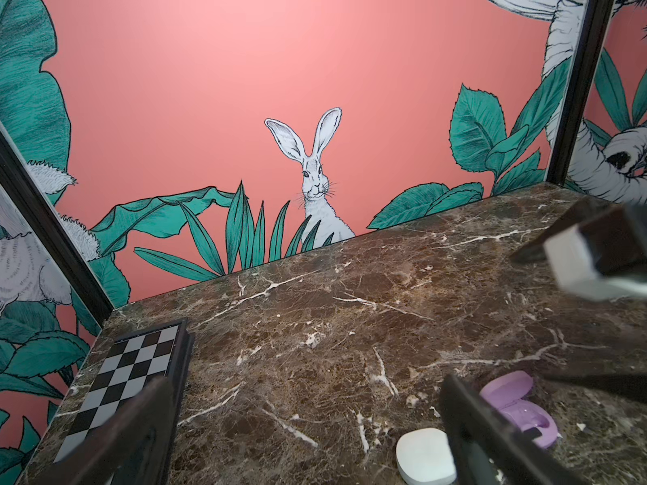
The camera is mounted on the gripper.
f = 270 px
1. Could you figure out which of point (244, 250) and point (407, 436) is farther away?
Point (244, 250)
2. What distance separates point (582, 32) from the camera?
0.650 metres
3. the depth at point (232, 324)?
0.494 metres
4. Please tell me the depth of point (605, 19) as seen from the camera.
0.620 metres
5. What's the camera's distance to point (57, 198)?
0.489 metres
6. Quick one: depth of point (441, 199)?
0.750 metres
